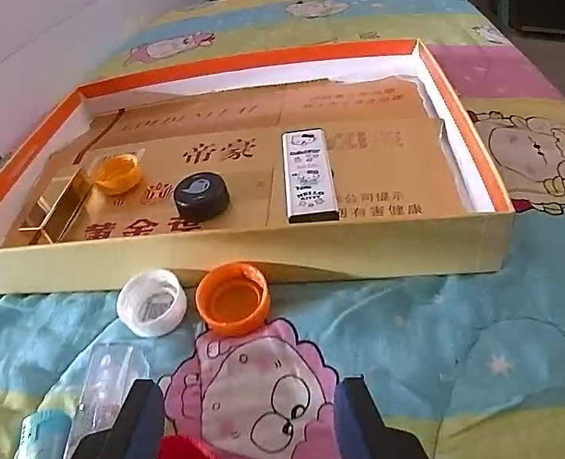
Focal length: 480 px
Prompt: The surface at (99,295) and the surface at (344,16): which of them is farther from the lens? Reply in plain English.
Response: The surface at (344,16) sits farther back.

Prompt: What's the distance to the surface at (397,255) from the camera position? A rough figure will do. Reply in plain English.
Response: Maybe 20cm.

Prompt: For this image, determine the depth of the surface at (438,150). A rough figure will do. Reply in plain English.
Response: The depth is 28cm.

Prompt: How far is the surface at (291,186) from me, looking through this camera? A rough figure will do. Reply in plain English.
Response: It's 25cm away.

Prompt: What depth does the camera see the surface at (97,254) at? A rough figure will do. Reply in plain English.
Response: 21cm from the camera.

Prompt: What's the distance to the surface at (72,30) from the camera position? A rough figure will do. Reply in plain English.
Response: About 55cm from the camera.

